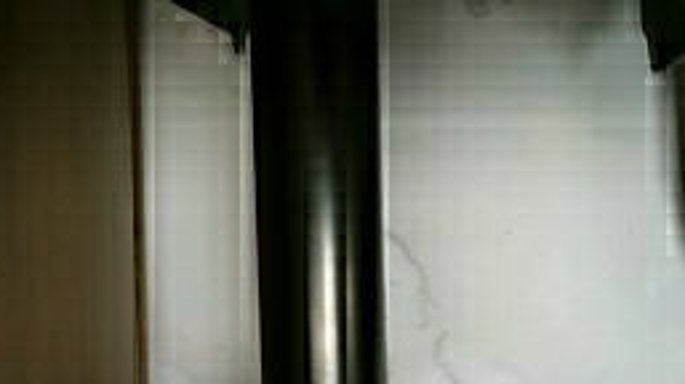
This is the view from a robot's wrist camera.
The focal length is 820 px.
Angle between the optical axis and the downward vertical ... 2°
